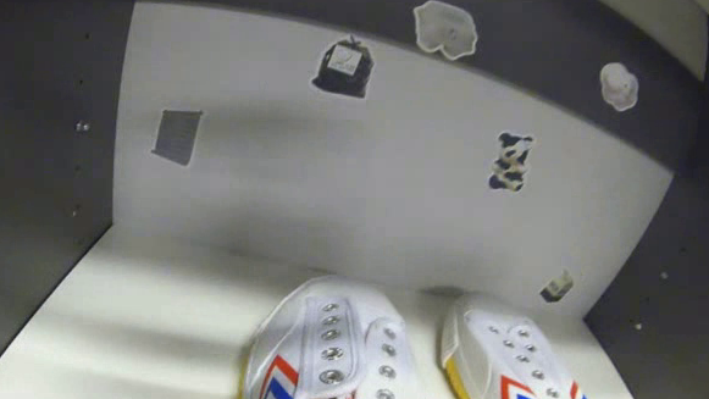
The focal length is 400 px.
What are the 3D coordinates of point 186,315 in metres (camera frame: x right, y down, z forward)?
(-0.101, 0.081, 0.212)

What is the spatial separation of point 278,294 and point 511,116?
0.218 meters

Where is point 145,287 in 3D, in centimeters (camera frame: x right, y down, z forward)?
(-13.3, 6.5, 22.0)

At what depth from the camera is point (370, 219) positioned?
285mm

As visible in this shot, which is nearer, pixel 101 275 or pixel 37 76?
pixel 37 76

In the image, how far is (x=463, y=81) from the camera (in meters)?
0.243

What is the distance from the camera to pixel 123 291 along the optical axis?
0.209 metres

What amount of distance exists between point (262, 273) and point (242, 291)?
0.092 ft

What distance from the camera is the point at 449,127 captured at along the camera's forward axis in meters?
0.258

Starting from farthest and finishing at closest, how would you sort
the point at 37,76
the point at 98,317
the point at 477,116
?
1. the point at 477,116
2. the point at 98,317
3. the point at 37,76

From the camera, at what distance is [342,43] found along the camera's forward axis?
22.3 centimetres

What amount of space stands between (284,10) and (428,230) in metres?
0.201

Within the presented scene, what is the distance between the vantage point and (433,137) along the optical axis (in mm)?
260

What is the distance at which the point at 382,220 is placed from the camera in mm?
287

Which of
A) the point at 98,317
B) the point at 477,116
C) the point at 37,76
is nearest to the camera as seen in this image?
the point at 37,76

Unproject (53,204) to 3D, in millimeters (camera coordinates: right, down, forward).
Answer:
(-166, 0, 171)

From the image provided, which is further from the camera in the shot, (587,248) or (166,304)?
(587,248)

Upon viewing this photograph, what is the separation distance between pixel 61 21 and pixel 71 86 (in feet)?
0.145

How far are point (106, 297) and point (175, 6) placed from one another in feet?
0.702

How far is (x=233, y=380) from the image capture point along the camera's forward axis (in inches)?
7.10

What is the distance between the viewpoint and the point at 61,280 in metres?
0.193

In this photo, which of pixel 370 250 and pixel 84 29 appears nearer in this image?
pixel 84 29
